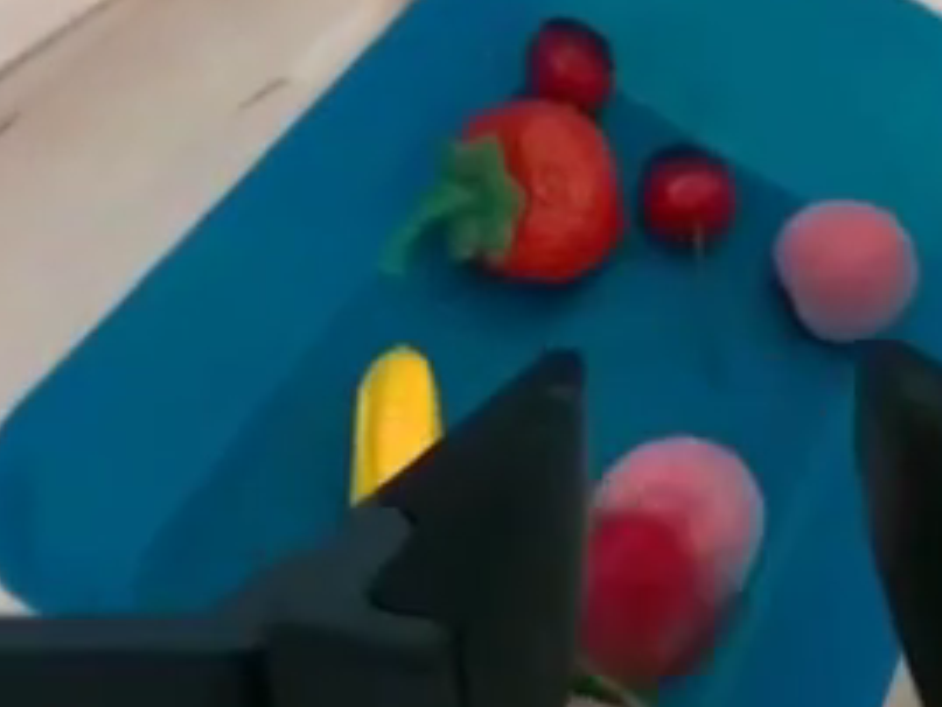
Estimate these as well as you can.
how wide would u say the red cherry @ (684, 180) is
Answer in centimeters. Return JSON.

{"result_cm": 2.1}

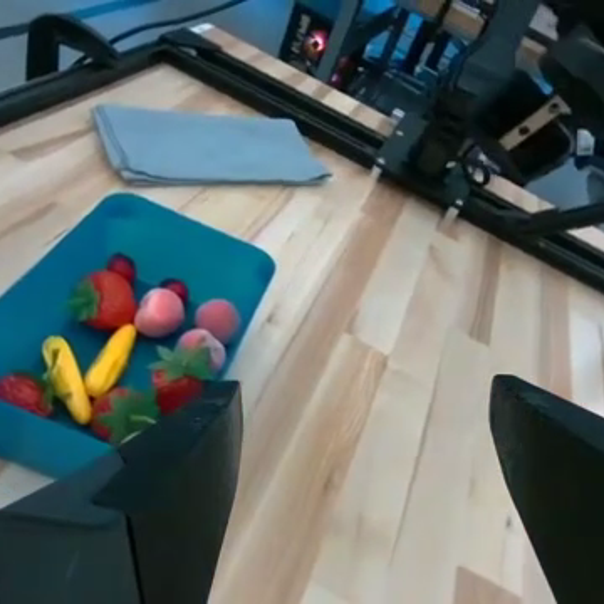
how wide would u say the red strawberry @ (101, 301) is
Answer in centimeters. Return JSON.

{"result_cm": 3.9}

